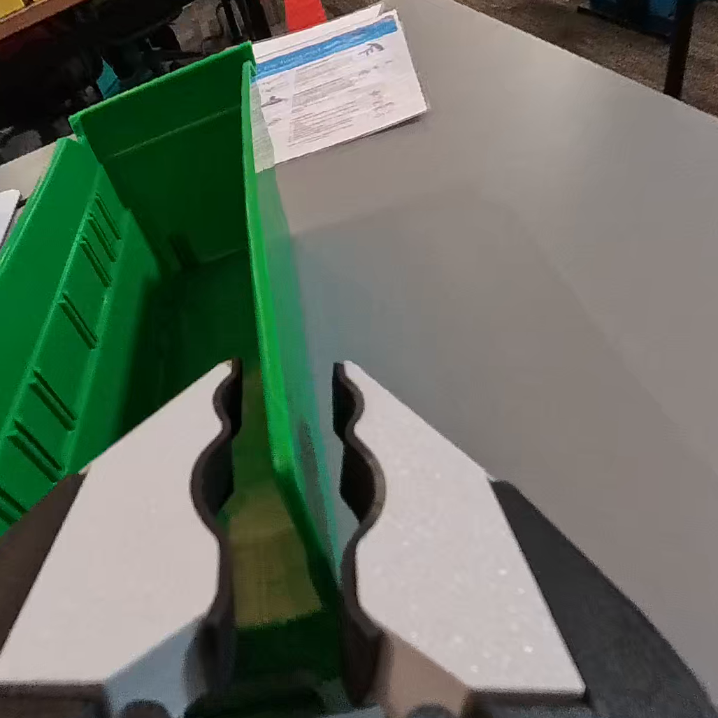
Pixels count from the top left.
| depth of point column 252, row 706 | 5.2in |
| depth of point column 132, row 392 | 9.6in |
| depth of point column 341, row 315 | 11.3in |
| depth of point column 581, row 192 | 12.3in |
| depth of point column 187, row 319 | 12.4in |
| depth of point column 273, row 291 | 5.8in |
